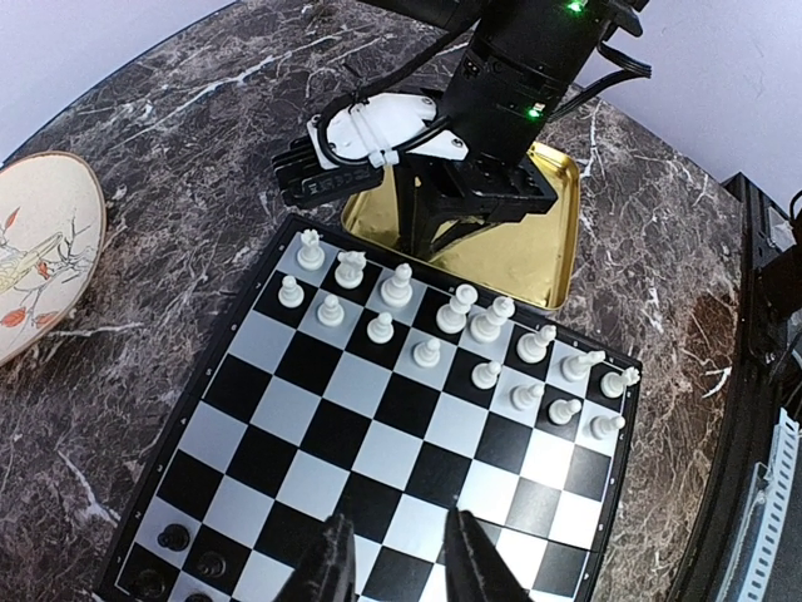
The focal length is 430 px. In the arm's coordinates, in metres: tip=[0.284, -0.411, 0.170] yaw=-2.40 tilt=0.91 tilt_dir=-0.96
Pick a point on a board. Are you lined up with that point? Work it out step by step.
Board: at (302, 420)
Where the gripper would land if it went straight down: (357, 518)
Offset right in the image ≈ -0.031 m
Offset up in the image ≈ 0.055 m
Image right, in the arm's axes = (cos(yaw), sin(yaw)) = (cos(-2.40), sin(-2.40)) = (-0.737, -0.675)
Image up, in the arm's axes = (-sin(yaw), cos(yaw)) = (0.675, -0.737)
Move = offset right * image right + offset up * image up = -0.031 * (-0.737, -0.675) + 0.055 * (0.675, -0.737) = (0.060, -0.020) m
Goal = tip + move = (0.284, -0.411) + (0.060, -0.020) = (0.344, -0.431) m
Distance to move = sqrt(0.060^2 + (-0.020)^2) = 0.063 m
Lined up (within 0.02 m)? 0.063 >= 0.02, so no
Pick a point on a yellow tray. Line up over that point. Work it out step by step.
Yellow tray: at (521, 260)
Where the gripper would land if it went straight down: (357, 518)
Offset right in the image ≈ 0.124 m
Offset up in the image ≈ 0.181 m
Image right, in the arm's axes = (cos(yaw), sin(yaw)) = (cos(-2.40), sin(-2.40)) = (-0.737, -0.675)
Image up, in the arm's axes = (-sin(yaw), cos(yaw)) = (0.675, -0.737)
Move = offset right * image right + offset up * image up = 0.124 * (-0.737, -0.675) + 0.181 * (0.675, -0.737) = (0.031, -0.217) m
Goal = tip + move = (0.284, -0.411) + (0.031, -0.217) = (0.315, -0.628) m
Distance to move = sqrt(0.031^2 + (-0.217)^2) = 0.219 m
Lined up already (within 0.02 m)? 0.219 >= 0.02, so no
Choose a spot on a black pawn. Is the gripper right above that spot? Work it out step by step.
Black pawn: at (173, 538)
Where the gripper would land if it went straight down: (357, 518)
Offset right in the image ≈ -0.101 m
Offset up in the image ≈ -0.020 m
Image right, in the arm's axes = (cos(yaw), sin(yaw)) = (cos(-2.40), sin(-2.40)) = (-0.737, -0.675)
Image up, in the arm's axes = (-sin(yaw), cos(yaw)) = (0.675, -0.737)
Move = offset right * image right + offset up * image up = -0.101 * (-0.737, -0.675) + (-0.020) * (0.675, -0.737) = (0.061, 0.083) m
Goal = tip + move = (0.284, -0.411) + (0.061, 0.083) = (0.345, -0.328) m
Distance to move = sqrt(0.061^2 + 0.083^2) = 0.103 m
Lined up (within 0.02 m)? 0.103 >= 0.02, so no
